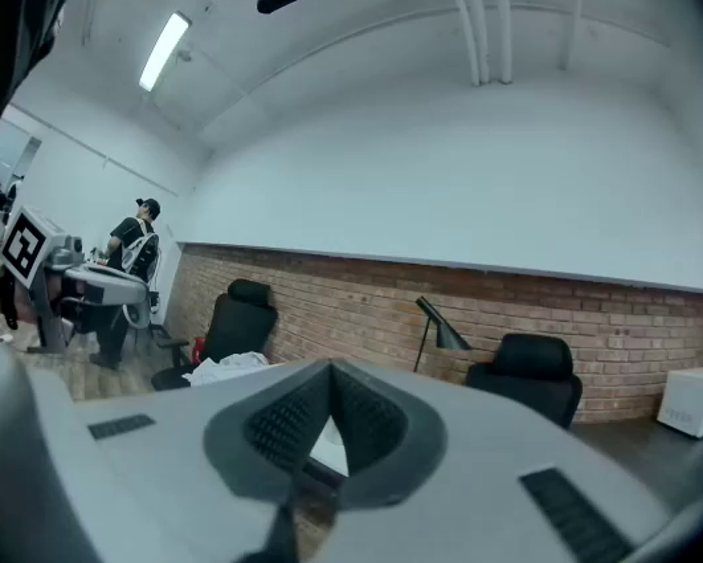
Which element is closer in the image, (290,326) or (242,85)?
(290,326)

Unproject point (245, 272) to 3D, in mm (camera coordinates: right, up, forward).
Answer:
(-943, 68, 1641)

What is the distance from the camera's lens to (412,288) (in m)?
1.046

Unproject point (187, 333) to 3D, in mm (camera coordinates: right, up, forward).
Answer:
(-1896, -663, 1901)

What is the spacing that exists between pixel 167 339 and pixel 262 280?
81.8 cm

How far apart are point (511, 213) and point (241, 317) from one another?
170.7 cm

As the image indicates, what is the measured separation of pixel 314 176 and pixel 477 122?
3.810 feet

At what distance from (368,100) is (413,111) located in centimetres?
49.0

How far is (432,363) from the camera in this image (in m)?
0.929

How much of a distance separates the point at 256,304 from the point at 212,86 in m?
2.734

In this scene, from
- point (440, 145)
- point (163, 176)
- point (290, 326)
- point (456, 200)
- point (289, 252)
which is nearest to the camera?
point (456, 200)

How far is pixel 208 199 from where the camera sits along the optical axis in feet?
7.041

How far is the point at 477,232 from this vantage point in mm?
831

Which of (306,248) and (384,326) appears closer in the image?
(384,326)

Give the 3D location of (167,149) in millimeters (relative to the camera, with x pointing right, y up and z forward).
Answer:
(-2811, 1976, 1921)

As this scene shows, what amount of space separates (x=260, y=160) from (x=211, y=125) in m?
1.585

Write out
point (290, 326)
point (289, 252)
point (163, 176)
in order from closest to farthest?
1. point (290, 326)
2. point (289, 252)
3. point (163, 176)

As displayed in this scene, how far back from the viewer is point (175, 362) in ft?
3.330

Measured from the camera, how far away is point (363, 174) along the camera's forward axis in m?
1.160

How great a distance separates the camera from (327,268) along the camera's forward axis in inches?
50.61

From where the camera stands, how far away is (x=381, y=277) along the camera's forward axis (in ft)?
3.693

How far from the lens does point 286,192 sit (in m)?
1.432

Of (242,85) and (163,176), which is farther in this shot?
(163,176)
